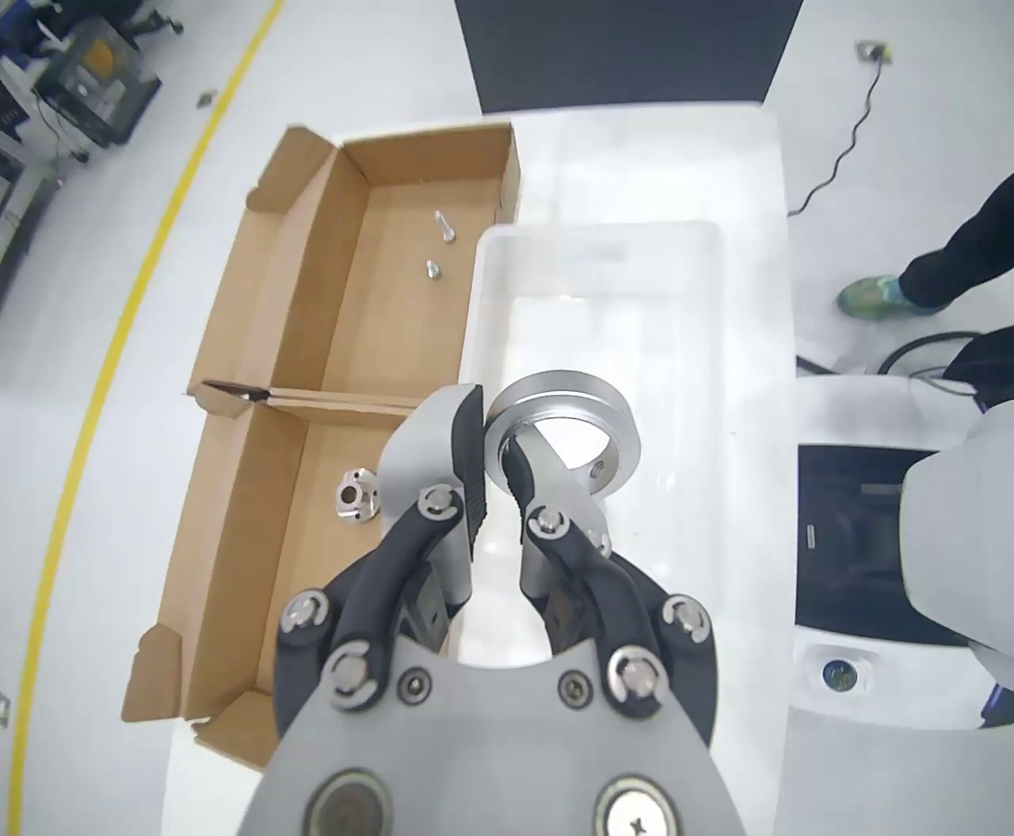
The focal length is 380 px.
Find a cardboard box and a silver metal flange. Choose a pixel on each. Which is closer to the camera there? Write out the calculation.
Cardboard box: at (329, 332), depth ≈ 45.2 cm
Silver metal flange: at (579, 396), depth ≈ 11.3 cm
Compare the depths: 11.3 < 45.2
Answer: silver metal flange
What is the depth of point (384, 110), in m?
1.519
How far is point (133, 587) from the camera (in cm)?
125.4
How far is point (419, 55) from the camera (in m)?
1.566
